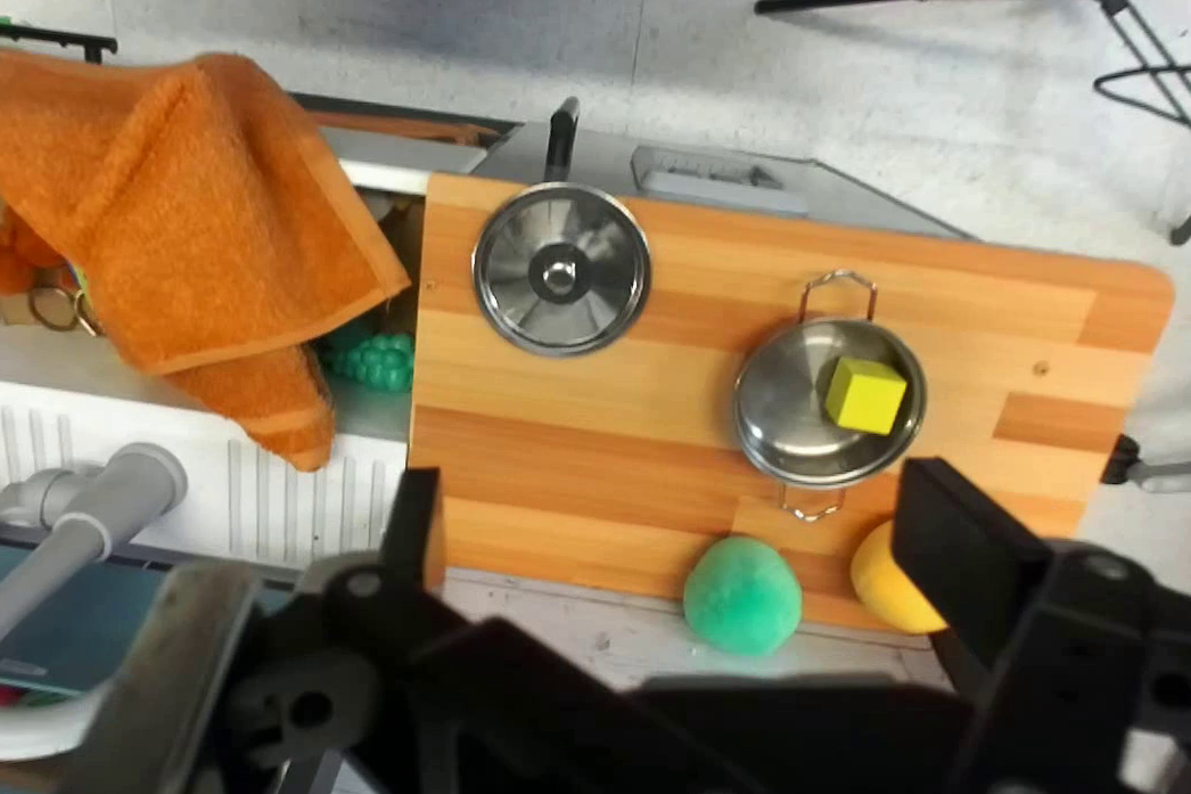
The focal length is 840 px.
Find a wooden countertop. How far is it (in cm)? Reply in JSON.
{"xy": [565, 477], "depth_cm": 55.9}
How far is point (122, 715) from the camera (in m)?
0.088
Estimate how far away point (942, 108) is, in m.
1.055
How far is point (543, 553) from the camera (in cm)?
58.4
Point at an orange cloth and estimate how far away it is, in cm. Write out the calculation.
Location: (189, 229)
Opposite edges: (95, 306), (319, 134)
Apparent size = √((319 − 95)² + (306 − 134)²) = 282 px
Actual size ≈ 15.3 cm
Depth = focal length × actual size / apparent size = 840 × 15.3 / 282 = 45.6 cm
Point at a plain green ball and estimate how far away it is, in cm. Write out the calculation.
Location: (742, 595)
Opposite edges: (682, 595), (802, 595)
Apparent size = 802 − 682 = 120 px
Actual size ≈ 7.7 cm
Depth = focal length × actual size / apparent size = 840 × 7.7 / 120 = 53.9 cm
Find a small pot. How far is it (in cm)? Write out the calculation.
Location: (803, 434)
Opposite edges: (749, 459), (896, 335)
Apparent size = √((896 − 749)² + (459 − 335)²) = 192 px
Actual size ≈ 10.9 cm
Depth = focal length × actual size / apparent size = 840 × 10.9 / 192 = 47.7 cm
